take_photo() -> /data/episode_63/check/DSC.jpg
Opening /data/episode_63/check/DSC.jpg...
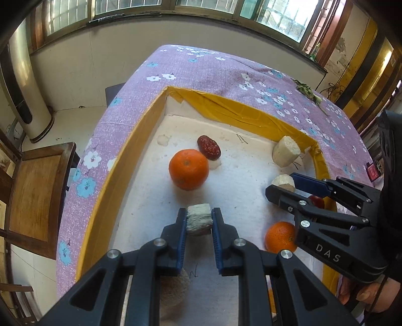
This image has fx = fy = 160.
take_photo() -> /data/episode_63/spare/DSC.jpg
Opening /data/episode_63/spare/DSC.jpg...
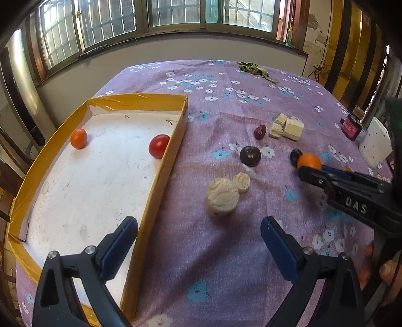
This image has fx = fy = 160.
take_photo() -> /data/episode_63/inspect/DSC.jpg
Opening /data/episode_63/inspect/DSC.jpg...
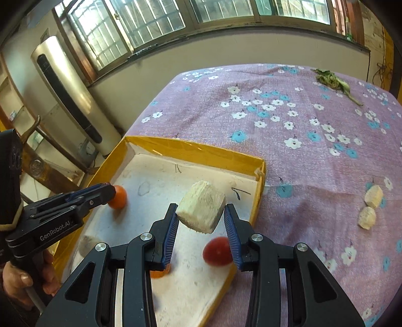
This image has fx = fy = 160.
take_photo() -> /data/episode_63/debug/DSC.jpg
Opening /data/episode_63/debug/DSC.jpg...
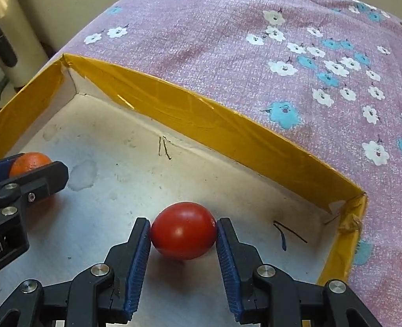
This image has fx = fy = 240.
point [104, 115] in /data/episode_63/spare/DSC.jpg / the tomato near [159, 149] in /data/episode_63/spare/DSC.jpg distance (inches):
7.6
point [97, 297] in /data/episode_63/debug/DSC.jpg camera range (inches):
2.4
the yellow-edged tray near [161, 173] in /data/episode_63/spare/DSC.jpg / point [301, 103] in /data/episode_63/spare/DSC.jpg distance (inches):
15.8
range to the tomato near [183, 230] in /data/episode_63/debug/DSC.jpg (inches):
4.0
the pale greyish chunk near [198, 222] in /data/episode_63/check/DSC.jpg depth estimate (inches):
4.1
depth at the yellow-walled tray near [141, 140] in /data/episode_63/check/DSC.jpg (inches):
5.2
